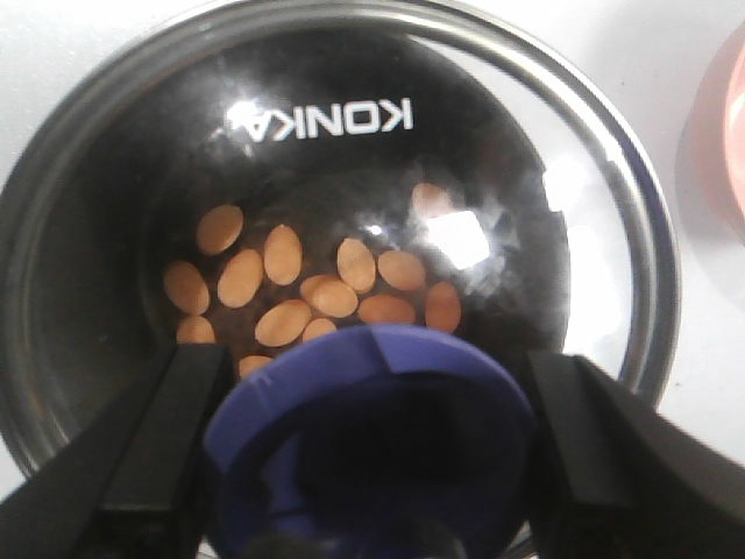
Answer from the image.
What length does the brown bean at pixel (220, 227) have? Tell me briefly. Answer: Roughly 2.5 cm.
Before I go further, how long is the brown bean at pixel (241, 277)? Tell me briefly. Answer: Looks like 2.8 cm.
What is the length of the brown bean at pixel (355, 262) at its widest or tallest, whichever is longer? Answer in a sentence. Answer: I make the brown bean at pixel (355, 262) about 2.4 cm.
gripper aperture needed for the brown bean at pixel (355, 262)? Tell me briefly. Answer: 1.7 cm, roughly.
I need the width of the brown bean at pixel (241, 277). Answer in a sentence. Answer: That'd be about 1.7 cm.
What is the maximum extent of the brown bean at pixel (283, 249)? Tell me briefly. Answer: 2.7 cm.
